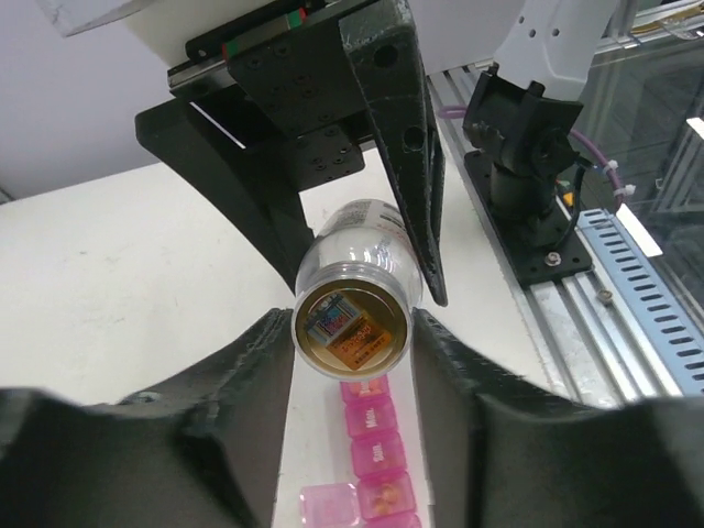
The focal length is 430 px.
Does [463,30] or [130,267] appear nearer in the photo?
[130,267]

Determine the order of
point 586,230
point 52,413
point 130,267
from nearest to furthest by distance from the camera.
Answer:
point 52,413
point 586,230
point 130,267

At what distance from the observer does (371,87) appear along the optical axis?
0.459 ft

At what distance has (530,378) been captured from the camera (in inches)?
13.63

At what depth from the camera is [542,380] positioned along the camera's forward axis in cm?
34.4

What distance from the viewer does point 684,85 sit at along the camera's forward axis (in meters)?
0.528

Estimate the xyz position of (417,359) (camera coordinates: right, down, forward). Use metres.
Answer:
(0.015, 0.021, 0.098)

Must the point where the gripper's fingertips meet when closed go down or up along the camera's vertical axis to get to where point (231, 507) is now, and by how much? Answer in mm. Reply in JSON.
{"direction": "down", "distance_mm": 20}

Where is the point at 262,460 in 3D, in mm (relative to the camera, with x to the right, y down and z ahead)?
(-16, 34, 76)

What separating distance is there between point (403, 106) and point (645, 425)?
0.437ft

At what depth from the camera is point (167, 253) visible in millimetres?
531

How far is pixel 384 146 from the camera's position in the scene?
158 mm

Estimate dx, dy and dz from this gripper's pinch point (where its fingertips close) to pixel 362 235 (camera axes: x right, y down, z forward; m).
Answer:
(0.004, -0.030, 0.015)

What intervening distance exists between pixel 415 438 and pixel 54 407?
0.268ft

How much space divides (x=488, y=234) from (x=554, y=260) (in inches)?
2.91

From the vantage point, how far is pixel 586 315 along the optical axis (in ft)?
1.231

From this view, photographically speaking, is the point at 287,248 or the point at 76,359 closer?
the point at 287,248

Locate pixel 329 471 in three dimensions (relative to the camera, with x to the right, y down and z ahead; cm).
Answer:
(-1.8, 16.0, 33.7)

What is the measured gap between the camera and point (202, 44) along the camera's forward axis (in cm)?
14.3

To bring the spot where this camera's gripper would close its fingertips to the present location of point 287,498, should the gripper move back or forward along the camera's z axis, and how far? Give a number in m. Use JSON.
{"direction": "back", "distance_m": 0.047}

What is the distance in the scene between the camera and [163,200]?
0.601 meters

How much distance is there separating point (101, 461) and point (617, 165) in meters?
0.536

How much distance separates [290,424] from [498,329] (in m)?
0.310

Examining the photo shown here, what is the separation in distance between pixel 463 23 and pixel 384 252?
1.937ft

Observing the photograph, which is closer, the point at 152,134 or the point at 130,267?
the point at 152,134

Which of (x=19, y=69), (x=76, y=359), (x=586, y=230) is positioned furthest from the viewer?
(x=19, y=69)

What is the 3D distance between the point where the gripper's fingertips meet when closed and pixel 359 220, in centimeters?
4.8
